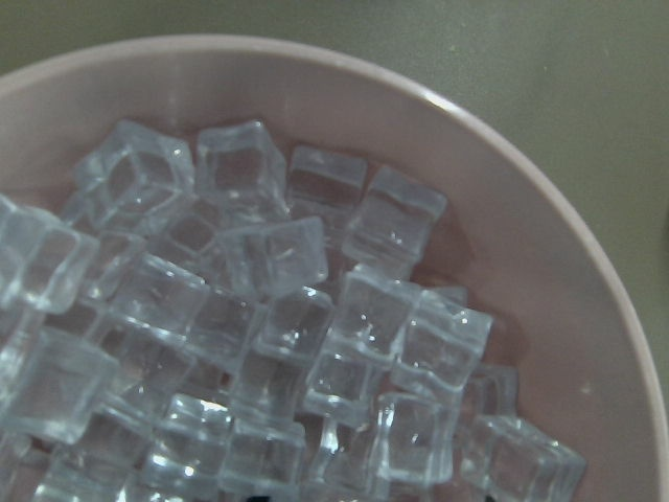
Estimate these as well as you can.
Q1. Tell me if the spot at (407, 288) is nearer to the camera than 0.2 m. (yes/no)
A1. Yes.

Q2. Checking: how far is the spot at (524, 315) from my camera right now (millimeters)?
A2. ~141 mm.

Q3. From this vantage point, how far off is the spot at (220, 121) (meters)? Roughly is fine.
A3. ~0.12 m.

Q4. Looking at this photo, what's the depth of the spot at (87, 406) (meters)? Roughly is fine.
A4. ~0.13 m.

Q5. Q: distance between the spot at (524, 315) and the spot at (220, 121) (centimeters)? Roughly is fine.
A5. ~10 cm.

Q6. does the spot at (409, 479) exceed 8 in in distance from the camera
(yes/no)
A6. No.

